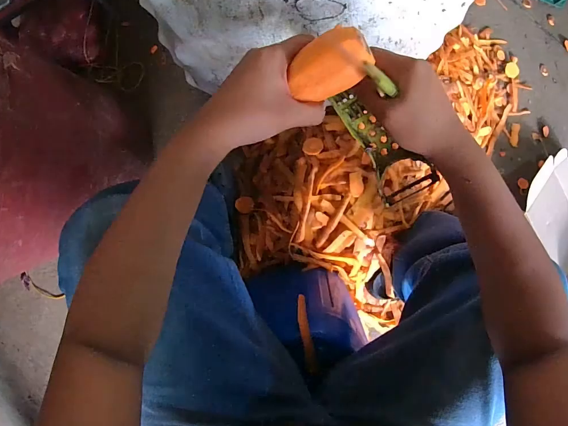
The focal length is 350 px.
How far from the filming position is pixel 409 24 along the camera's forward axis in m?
0.383

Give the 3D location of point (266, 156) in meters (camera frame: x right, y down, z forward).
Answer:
(-0.039, -0.123, 0.769)

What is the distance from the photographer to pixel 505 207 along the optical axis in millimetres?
235

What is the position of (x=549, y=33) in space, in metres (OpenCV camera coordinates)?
(0.768, -0.550, 0.716)

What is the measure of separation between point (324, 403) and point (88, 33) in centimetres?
93.2

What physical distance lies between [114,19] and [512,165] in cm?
110.5

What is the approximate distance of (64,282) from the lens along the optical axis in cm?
30.0

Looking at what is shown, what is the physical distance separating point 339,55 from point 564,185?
89.0 centimetres

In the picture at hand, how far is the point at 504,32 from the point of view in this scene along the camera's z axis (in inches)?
28.83

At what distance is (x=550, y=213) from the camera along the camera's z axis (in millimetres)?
728

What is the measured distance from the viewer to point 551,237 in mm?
722

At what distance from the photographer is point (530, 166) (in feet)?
2.471

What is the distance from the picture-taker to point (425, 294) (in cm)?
39.8

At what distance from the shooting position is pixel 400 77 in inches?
9.65

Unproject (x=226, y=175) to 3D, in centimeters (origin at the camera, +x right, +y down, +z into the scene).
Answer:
(-12.1, -7.8, 73.6)
